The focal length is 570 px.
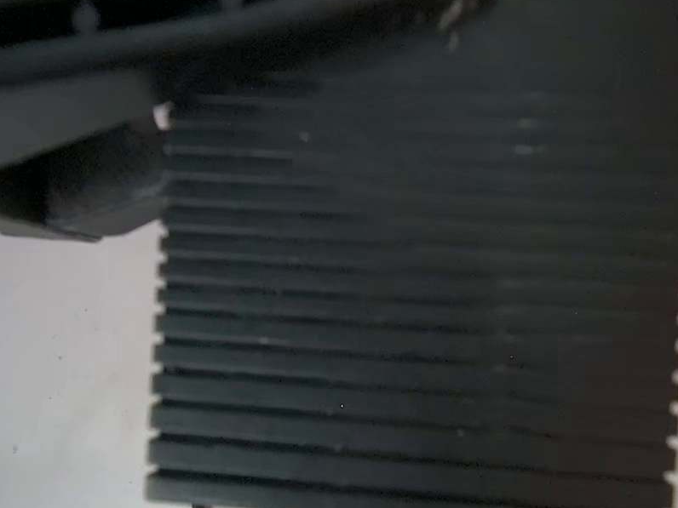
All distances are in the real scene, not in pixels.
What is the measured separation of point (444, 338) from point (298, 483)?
0.024 meters

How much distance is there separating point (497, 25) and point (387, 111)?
0.052 feet

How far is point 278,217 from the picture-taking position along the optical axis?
2.78 inches

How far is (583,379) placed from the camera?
0.062 meters

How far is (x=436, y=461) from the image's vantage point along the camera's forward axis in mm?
63

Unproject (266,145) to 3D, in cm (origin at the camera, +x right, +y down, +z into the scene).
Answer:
(-0.8, -1.2, 7.2)

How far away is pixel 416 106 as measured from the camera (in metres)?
0.070

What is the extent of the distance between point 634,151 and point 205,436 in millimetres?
60

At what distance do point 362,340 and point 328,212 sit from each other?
15 mm

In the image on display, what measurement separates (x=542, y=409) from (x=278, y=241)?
0.036 m

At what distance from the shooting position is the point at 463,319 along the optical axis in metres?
0.065

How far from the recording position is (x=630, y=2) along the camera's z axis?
0.069m

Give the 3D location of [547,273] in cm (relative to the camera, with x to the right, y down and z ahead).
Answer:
(2.4, 0.2, 6.5)

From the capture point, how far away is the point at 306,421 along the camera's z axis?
6.6 centimetres

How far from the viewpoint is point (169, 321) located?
7.1 cm

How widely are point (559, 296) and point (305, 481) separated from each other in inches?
1.43

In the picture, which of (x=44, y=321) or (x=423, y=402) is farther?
(x=44, y=321)

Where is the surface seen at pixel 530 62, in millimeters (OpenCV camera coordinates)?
(22, -20, 69)

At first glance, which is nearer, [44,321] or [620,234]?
[620,234]

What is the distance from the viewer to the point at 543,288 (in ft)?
0.212
